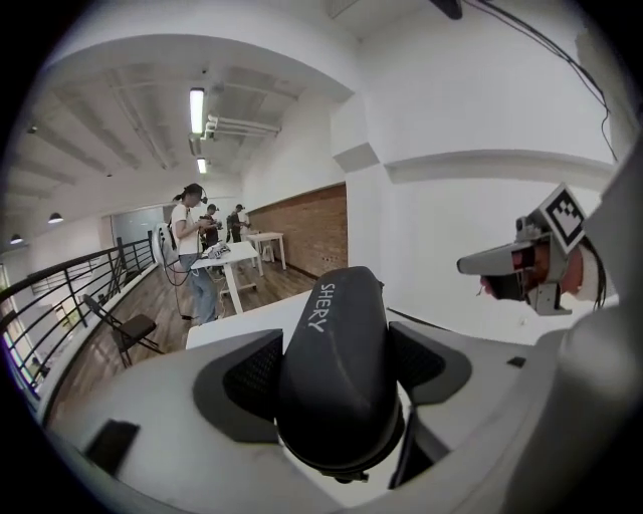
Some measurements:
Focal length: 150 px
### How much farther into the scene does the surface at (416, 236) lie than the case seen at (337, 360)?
Around 1.020 m deeper.

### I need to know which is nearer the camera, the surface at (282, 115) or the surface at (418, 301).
The surface at (418, 301), I think.

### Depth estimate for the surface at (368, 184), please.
Estimated at 1.150 m.

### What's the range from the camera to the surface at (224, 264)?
1.154 m or so.

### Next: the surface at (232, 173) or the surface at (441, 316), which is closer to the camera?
Closer: the surface at (441, 316)

